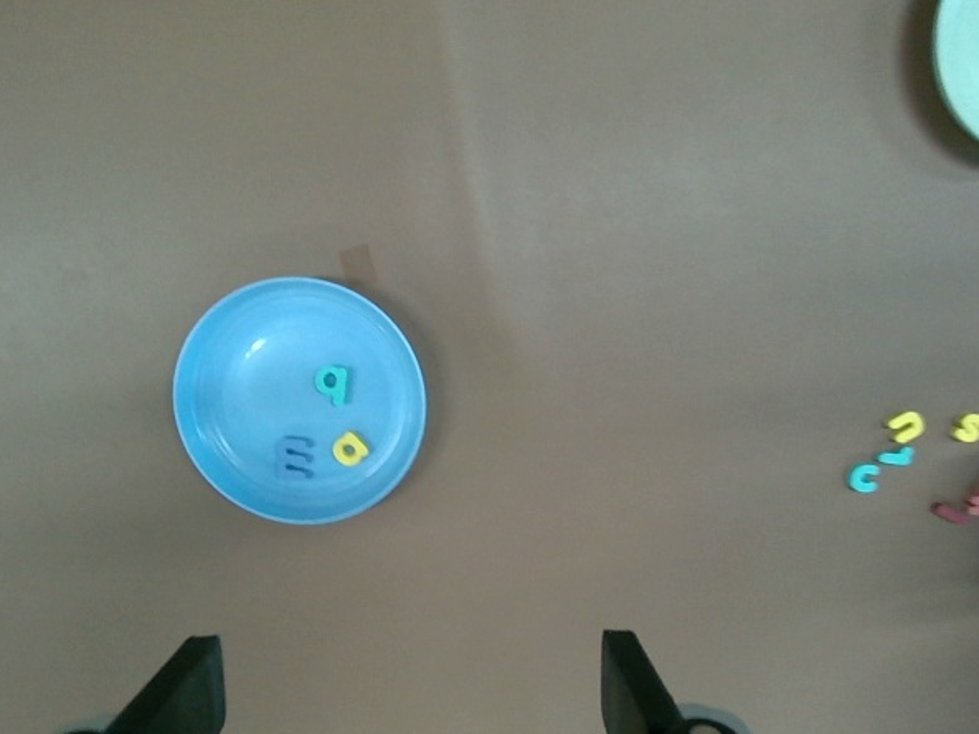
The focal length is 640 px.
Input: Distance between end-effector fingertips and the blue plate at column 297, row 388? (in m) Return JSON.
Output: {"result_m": 0.382}
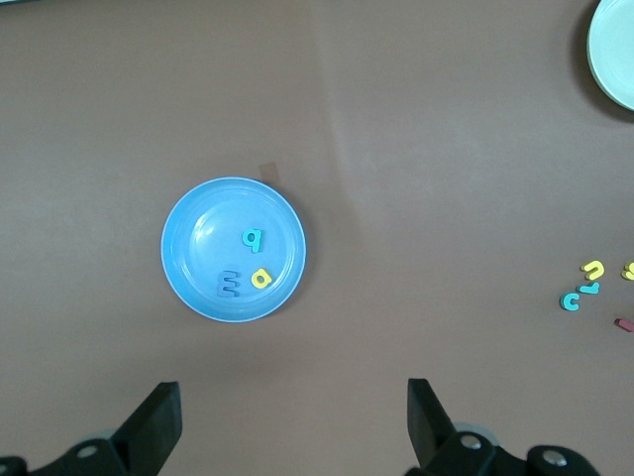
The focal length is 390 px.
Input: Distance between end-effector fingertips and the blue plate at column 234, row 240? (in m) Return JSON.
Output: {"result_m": 0.397}
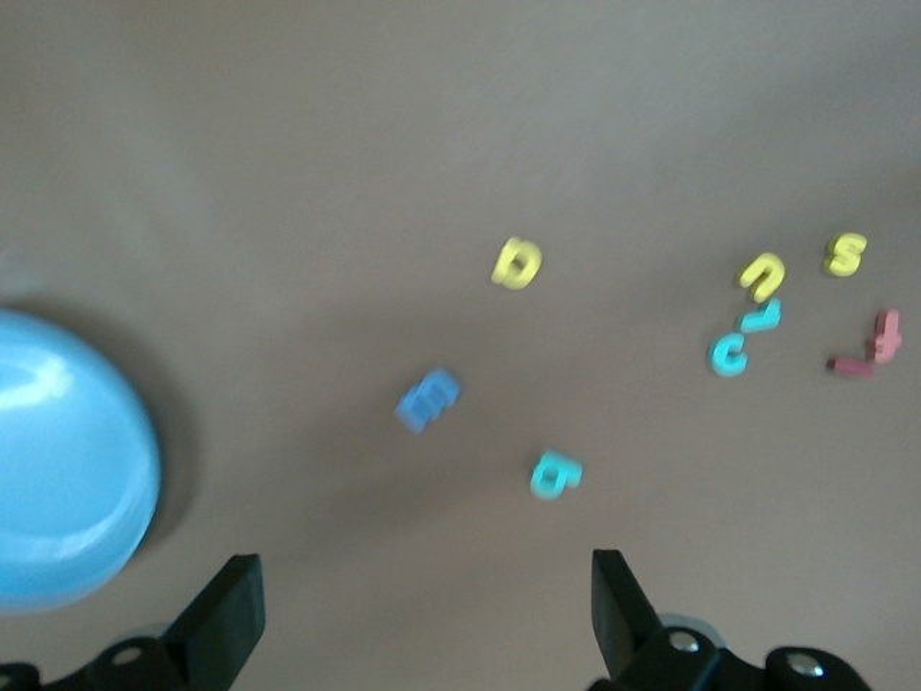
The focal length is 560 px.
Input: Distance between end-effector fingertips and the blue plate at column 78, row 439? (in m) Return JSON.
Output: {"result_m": 0.319}
